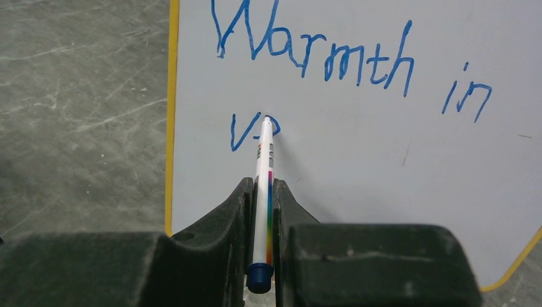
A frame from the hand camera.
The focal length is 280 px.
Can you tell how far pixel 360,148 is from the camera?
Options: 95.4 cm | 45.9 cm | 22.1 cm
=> 22.1 cm
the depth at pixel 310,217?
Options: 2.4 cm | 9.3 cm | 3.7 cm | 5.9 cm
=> 9.3 cm
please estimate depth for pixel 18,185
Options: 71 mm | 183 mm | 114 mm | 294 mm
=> 294 mm
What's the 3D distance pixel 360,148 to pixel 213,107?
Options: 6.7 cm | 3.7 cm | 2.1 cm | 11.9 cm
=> 11.9 cm
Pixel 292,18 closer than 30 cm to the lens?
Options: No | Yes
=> Yes
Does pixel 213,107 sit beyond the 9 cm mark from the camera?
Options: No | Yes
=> Yes
